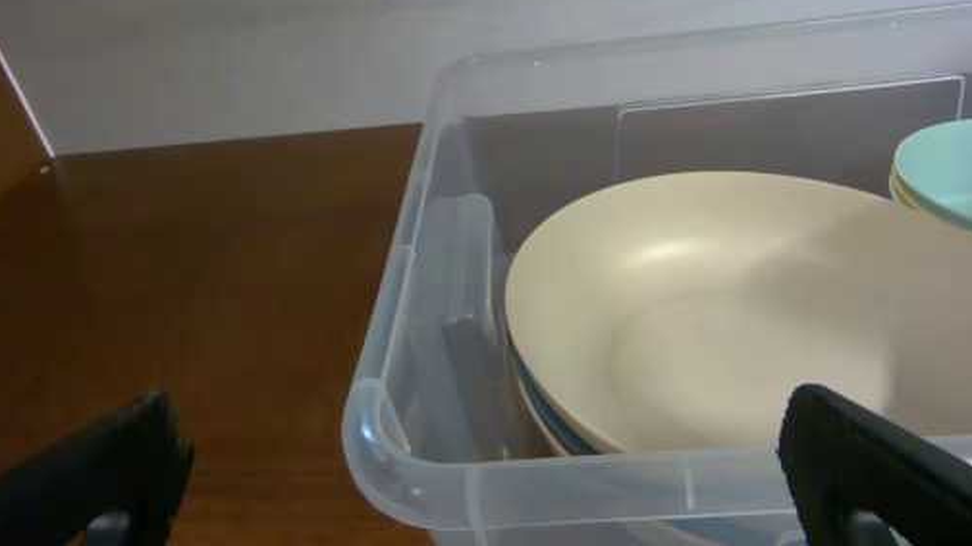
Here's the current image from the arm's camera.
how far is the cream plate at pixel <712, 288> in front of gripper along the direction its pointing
198 mm

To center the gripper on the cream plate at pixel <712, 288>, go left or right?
Right

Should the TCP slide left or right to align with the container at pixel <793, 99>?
Right

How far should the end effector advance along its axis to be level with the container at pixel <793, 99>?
271 mm

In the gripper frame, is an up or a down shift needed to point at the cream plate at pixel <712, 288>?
Down

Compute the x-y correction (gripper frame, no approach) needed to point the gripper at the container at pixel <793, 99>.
Right: 171 mm / down: 31 mm

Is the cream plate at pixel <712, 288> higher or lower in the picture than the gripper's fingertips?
Higher

